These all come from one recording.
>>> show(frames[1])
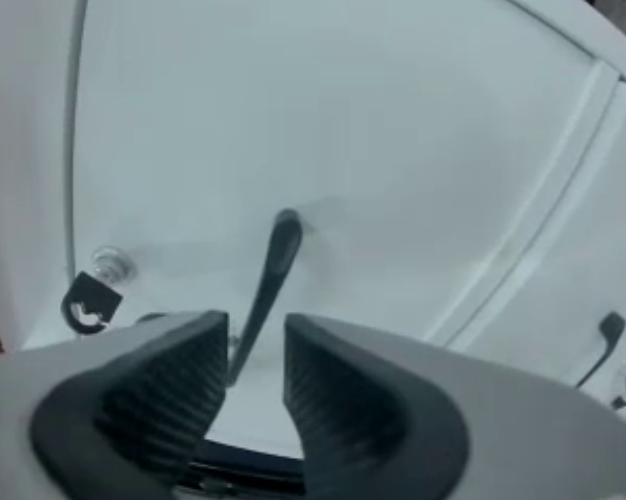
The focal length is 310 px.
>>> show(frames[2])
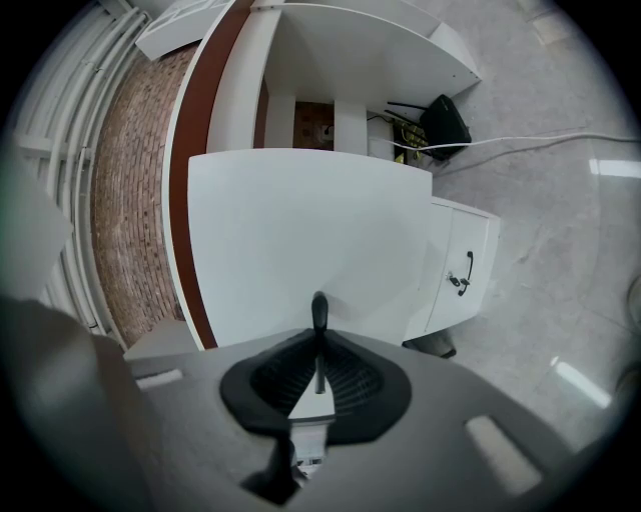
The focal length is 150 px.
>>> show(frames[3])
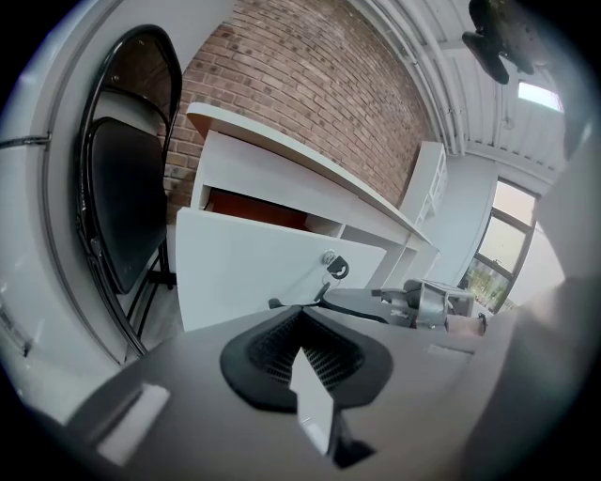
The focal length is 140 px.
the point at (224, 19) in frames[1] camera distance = 0.07m
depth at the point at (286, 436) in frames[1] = 0.23m
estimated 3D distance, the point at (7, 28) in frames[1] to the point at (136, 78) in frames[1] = 0.06m
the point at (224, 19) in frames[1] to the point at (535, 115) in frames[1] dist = 0.11m
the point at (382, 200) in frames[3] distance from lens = 0.28m
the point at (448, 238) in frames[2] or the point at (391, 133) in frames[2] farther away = The point at (391, 133) in frames[2]
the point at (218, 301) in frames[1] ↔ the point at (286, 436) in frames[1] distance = 0.15m
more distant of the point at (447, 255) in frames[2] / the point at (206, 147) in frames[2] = The point at (447, 255) in frames[2]
